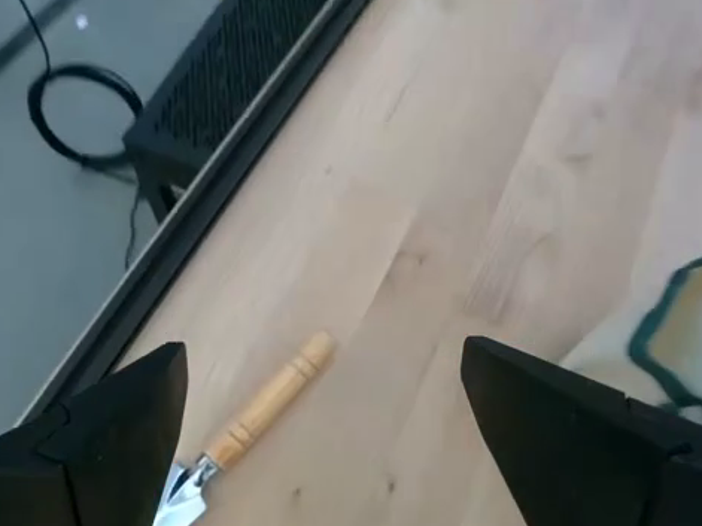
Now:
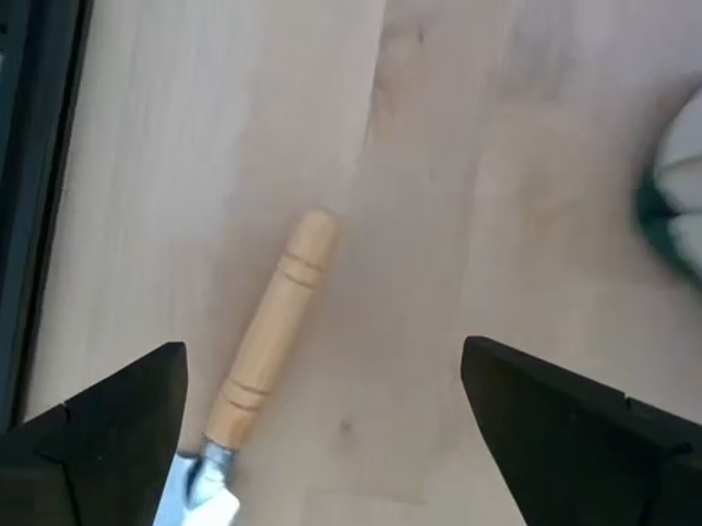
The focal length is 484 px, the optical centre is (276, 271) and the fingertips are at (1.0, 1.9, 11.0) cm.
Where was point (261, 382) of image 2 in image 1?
[253, 426]
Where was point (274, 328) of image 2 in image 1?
[274, 393]
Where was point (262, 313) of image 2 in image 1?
[270, 382]
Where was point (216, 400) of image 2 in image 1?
[219, 429]
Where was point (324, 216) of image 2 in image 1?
[327, 336]
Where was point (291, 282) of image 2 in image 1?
[295, 369]
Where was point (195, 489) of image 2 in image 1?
[181, 490]
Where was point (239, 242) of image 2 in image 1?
[271, 340]
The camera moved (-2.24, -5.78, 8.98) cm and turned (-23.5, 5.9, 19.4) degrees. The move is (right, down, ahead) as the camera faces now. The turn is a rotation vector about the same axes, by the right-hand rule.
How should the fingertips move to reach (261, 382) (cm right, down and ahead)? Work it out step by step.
Match in image 1: (253, 426)
Lens distortion: small
Without the rotation = (253, 426) rotated by (23.5, -5.9, -19.4) degrees = (223, 233)
Shift in y = 233 - 382 = -149 px
Pixels from centre = 233 - 271 = -38 px
Depth = (focal length * move down - pixels from centre * move ahead) / shift = (484 * (-5.78) - (-38) * 8.98) / (-149) = (-2797.52 - (-341.24)) / (-149) = -2456.28 / (-149) = 16.5 cm
Right of the camera = (x - centre x) * depth / focal length = (261 - 276) * 16.5 / 484 = -0.5 cm
Down from the camera = (y - centre y) * depth / focal length = (382 - 271) * 16.5 / 484 = 3.8 cm
From the fingertips = (right, down, depth) - fingertips = (-0.5, 3.8, 16.5) - (1.0, 1.9, 11.0) = (-1.5, 1.9, 5.5) cm
Between the fingers? no
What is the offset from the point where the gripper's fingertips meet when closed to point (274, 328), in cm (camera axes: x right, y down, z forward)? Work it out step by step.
Match in image 1: (274, 393)
Lens distortion: small
Without the rotation = (274, 393) rotated by (23.5, -5.9, -19.4) degrees = (231, 197)
Shift in y = 197 - 328 = -131 px
Pixels from centre = 197 - 271 = -74 px
Depth = (focal length * move down - pixels from centre * move ahead) / shift = (484 * (-5.78) - (-74) * 8.98) / (-131) = (-2797.52 - (-664.52)) / (-131) = -2133 / (-131) = 16.3 cm
Right of the camera = (x - centre x) * depth / focal length = (274 - 276) * 16.3 / 484 = -0.1 cm
Down from the camera = (y - centre y) * depth / focal length = (328 - 271) * 16.3 / 484 = 1.9 cm
From the fingertips = (right, down, depth) - fingertips = (-0.1, 1.9, 16.3) - (1.0, 1.9, 11.0) = (-1.1, 0.0, 5.3) cm
Between the fingers? no
